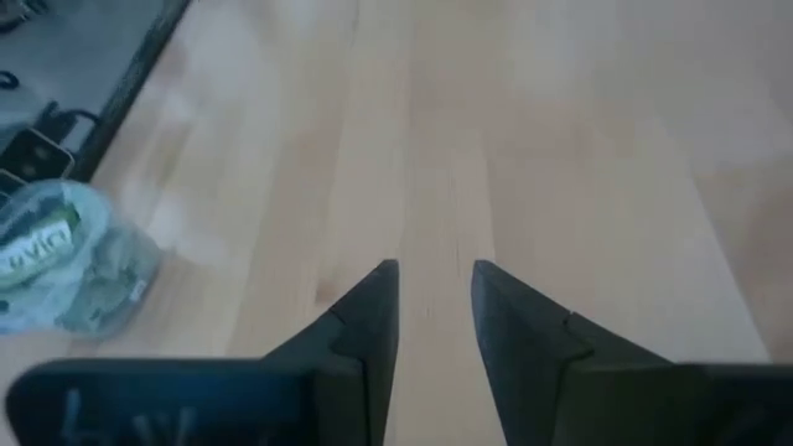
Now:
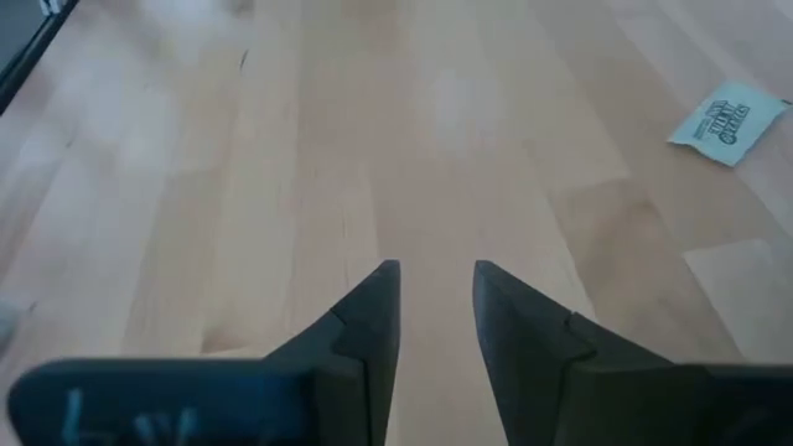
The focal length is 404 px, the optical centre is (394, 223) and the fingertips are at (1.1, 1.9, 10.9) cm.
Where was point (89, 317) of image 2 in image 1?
[219, 259]
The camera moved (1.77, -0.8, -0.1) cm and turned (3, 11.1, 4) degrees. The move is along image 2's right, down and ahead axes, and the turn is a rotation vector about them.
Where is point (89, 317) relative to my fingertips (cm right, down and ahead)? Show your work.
Same point in image 1: (219, 259)
Lens distortion: small, but the point shifts too little to triangulate reliably
Estimated depth ≈ 21.7 cm
Right of the camera ≈ -16.6 cm
Down from the camera ≈ 5.1 cm
Offset = (right, down, depth) - fingertips = (-16.6, 5.1, 21.7) - (1.1, 1.9, 10.9) = (-17.7, 3.2, 10.8) cm
Between the fingers? no
